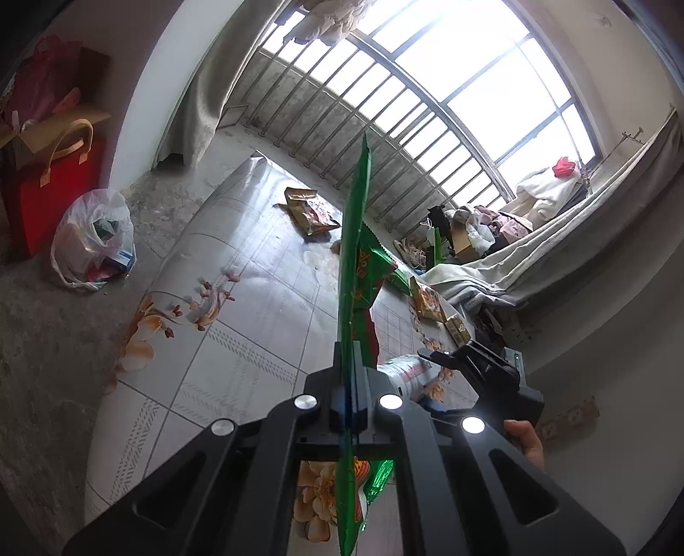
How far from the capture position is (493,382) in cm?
26.9

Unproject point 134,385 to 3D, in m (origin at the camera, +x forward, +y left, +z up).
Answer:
(0.145, 0.158, -0.074)

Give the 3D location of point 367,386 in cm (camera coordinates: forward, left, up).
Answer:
(9.0, -0.9, -3.5)

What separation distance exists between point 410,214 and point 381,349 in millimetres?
2028

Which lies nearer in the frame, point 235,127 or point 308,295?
point 308,295

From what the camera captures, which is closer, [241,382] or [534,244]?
[241,382]

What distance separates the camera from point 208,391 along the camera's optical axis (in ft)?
0.616

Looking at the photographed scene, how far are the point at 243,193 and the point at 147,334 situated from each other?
0.902 ft

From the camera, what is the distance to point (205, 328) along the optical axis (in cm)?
22.0

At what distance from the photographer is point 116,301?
1.735 ft

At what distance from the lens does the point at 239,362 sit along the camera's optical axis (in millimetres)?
224

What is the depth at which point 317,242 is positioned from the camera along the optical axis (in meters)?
0.438

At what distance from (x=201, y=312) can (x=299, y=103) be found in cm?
202.6

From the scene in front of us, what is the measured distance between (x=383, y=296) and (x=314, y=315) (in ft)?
0.604

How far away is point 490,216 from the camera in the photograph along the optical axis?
154.1 centimetres

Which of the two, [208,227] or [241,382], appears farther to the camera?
[208,227]

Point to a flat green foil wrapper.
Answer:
[357,274]

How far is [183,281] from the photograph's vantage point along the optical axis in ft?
0.749
